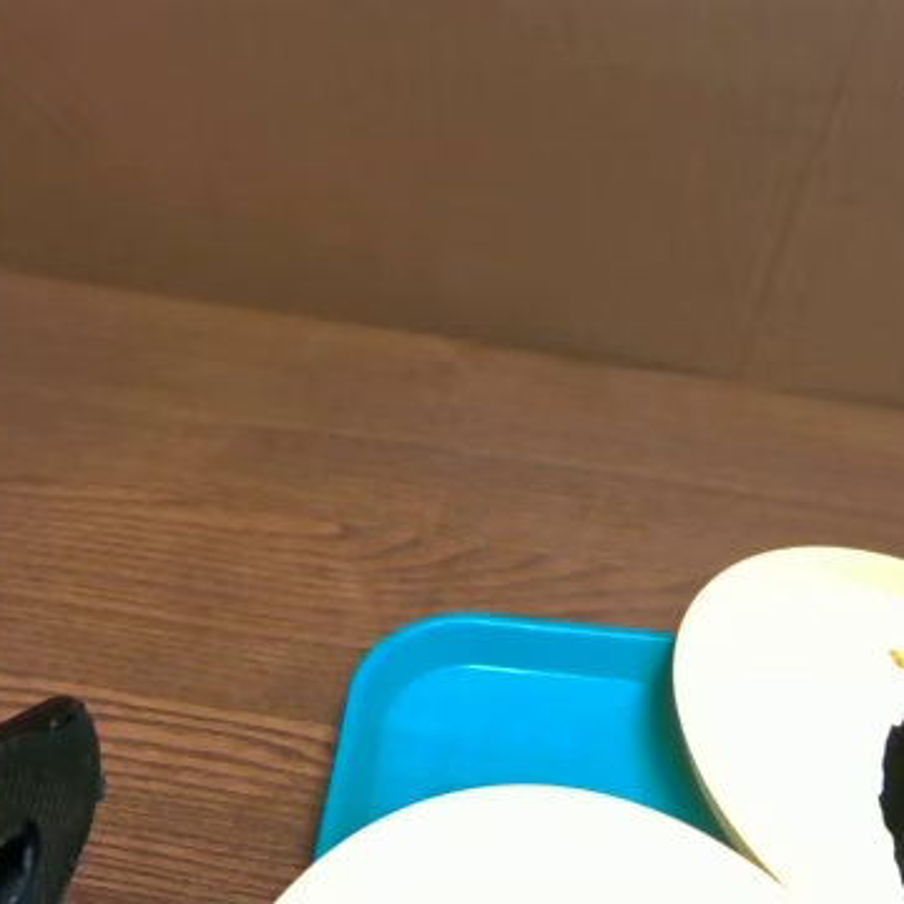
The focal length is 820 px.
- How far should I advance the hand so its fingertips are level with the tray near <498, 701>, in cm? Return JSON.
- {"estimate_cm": 17.0}
